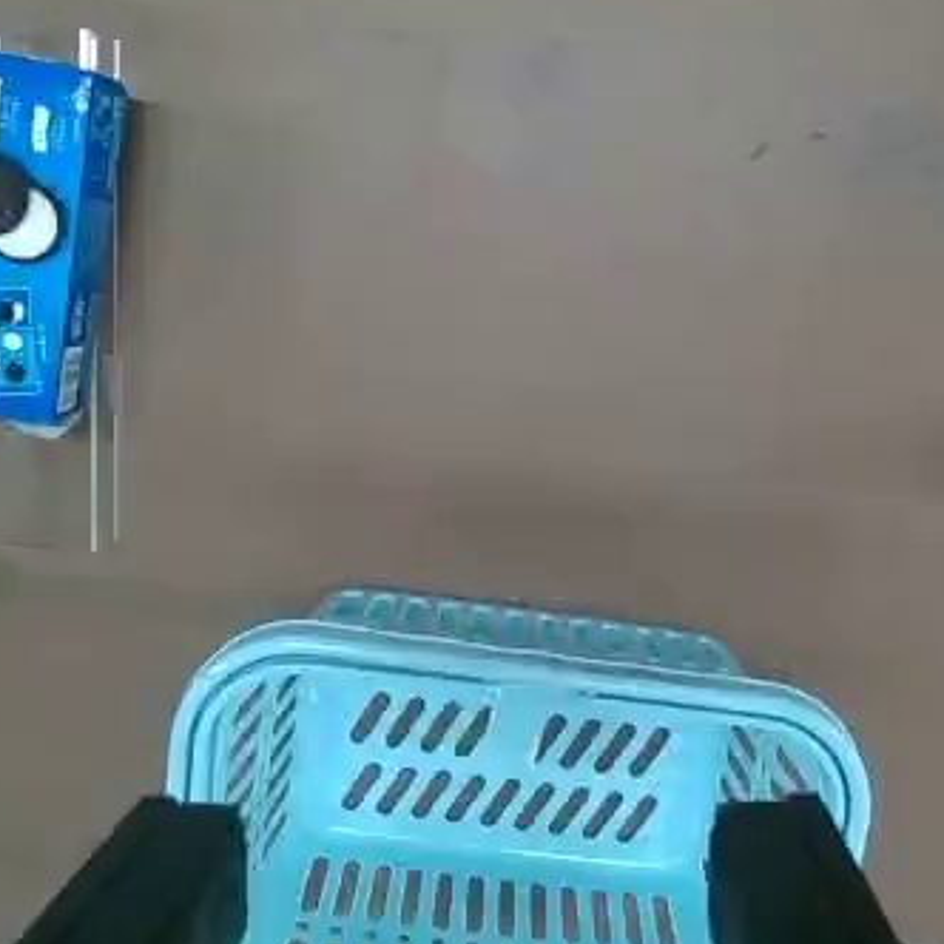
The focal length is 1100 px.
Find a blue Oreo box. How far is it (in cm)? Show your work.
Pixel: (38, 149)
Opposite edges: (10, 420), (46, 60)
Size in the image = sqrt((46 - 10)^2 + (420 - 60)^2) = 362 px
Real size: about 17.4 cm
Depth = focal length * real size / size in the image = 1100 * 17.4 / 362 = 52.9 cm
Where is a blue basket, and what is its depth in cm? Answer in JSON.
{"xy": [479, 789], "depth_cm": 68.9}
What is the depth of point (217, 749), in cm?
50.2
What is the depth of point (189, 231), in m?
0.614
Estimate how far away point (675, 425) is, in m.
0.645
